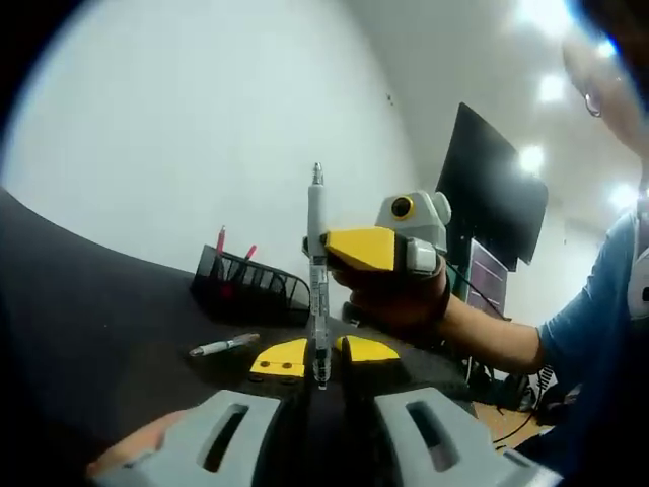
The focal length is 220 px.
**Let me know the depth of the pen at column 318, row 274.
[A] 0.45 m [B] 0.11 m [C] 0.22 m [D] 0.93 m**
B

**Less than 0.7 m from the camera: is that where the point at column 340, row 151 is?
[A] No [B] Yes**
A

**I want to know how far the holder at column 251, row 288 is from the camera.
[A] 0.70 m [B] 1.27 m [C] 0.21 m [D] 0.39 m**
D

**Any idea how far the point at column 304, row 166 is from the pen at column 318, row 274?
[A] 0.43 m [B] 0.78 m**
B

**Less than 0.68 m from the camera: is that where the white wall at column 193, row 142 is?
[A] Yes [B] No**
A

